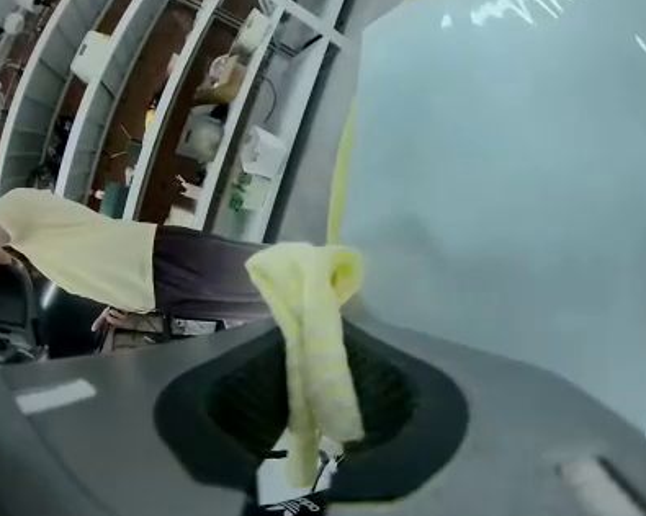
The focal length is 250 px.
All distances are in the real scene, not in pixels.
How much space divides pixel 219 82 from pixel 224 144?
1.279 feet

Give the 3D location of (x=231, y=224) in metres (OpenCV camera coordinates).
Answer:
(-0.790, -0.268, 2.044)

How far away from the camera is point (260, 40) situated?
1.143 m

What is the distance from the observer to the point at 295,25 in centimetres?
163.2

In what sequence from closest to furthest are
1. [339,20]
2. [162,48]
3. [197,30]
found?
[197,30]
[162,48]
[339,20]

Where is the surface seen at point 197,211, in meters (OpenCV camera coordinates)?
(-0.791, -0.265, 1.428)

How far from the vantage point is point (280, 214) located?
1.817 m

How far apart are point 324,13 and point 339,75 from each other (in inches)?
28.37

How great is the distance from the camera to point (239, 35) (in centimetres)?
109.5

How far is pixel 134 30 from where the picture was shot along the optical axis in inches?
34.55

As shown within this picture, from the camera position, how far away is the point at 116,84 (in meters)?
1.104

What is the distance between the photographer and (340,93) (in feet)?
4.612

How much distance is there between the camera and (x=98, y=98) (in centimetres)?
93.6

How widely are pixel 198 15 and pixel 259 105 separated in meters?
0.889

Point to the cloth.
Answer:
(309, 332)

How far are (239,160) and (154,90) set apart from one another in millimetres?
905

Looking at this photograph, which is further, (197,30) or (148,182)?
(148,182)

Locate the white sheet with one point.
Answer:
[571,142]
